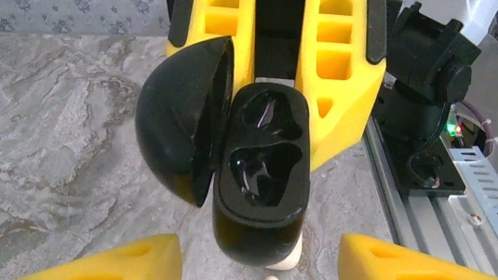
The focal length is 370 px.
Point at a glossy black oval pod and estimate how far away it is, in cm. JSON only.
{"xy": [262, 175], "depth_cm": 7.9}
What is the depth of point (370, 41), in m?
0.10
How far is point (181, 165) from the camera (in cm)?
6.8
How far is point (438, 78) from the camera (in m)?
0.36
